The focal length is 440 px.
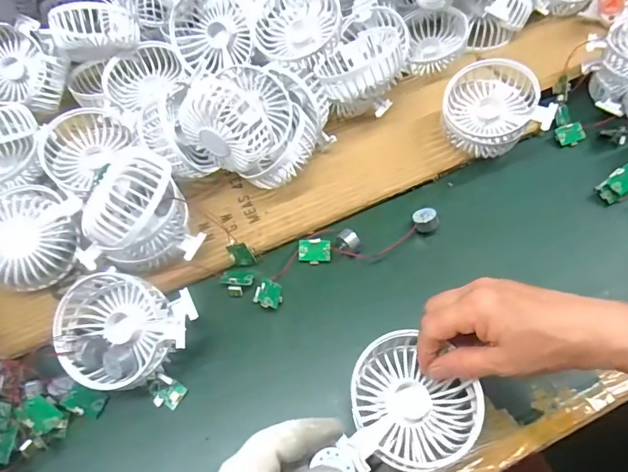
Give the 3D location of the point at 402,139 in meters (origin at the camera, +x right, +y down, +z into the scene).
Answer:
(0.099, -0.107, 0.493)

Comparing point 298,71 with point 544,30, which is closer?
point 298,71

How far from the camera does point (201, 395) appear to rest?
374 mm

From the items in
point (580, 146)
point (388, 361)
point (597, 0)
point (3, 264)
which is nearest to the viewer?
point (388, 361)

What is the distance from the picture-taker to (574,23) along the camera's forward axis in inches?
22.48

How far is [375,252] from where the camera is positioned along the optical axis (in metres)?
0.424

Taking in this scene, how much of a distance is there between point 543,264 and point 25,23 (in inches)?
25.01

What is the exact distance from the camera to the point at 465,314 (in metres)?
0.286

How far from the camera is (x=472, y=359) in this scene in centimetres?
28.7

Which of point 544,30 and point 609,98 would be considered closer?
point 609,98

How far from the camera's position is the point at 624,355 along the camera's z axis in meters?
0.249

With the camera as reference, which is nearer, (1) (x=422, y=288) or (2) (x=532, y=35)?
(1) (x=422, y=288)

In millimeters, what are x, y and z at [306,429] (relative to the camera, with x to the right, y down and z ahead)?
(-4, 96, 220)

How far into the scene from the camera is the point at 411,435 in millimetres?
309

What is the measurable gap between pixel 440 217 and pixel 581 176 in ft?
0.535

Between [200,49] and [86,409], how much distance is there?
1.201 feet

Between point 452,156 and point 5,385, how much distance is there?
1.495ft

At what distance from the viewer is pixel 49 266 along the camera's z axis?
39.7 cm

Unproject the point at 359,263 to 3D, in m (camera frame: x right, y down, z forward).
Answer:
(0.043, 0.027, 0.421)

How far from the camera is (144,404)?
0.363 metres

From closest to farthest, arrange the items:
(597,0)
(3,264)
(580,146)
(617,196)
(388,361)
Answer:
1. (388,361)
2. (3,264)
3. (617,196)
4. (580,146)
5. (597,0)

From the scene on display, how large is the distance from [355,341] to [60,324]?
0.811 ft

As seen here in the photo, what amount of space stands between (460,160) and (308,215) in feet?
0.578
